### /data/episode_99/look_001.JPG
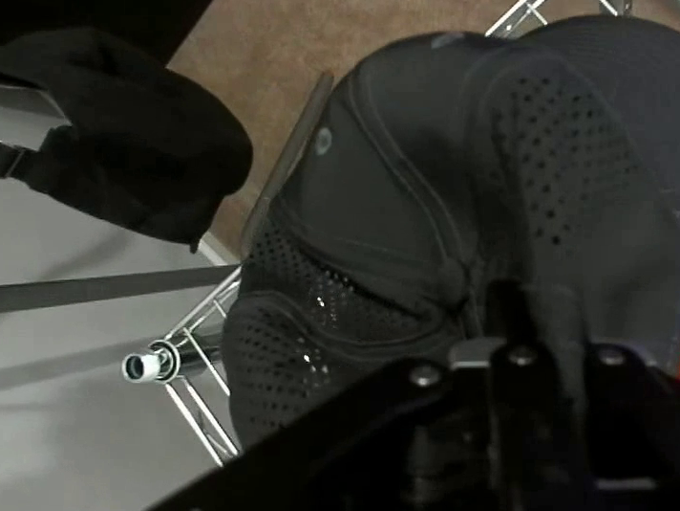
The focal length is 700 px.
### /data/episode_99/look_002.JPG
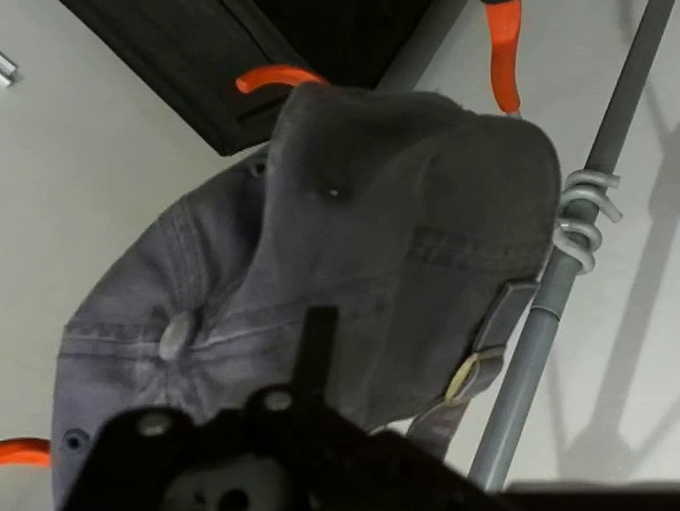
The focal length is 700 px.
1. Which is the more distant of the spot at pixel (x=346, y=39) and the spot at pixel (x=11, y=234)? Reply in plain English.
Of the spot at pixel (x=346, y=39) and the spot at pixel (x=11, y=234), the one sitting further away is the spot at pixel (x=11, y=234).
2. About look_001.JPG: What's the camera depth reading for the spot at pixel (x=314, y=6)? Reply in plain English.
The distance between the camera and the spot at pixel (x=314, y=6) comes out to 154.8 cm.
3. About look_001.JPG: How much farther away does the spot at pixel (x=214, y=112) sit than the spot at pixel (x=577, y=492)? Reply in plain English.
The extra depth of the spot at pixel (x=214, y=112) over the spot at pixel (x=577, y=492) is 43.8 cm.
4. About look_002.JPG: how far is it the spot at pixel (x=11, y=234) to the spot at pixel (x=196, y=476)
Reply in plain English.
Taking depth into account, the spot at pixel (x=11, y=234) and the spot at pixel (x=196, y=476) are 161.1 cm apart.
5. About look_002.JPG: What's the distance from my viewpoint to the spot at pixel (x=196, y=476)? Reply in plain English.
The range from the camera to the spot at pixel (x=196, y=476) is 11.1 cm.
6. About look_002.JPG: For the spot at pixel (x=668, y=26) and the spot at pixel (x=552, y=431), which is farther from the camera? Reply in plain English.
Ranking the spot at pixel (x=668, y=26) and the spot at pixel (x=552, y=431) by depth, the farther comes out as the spot at pixel (x=668, y=26).
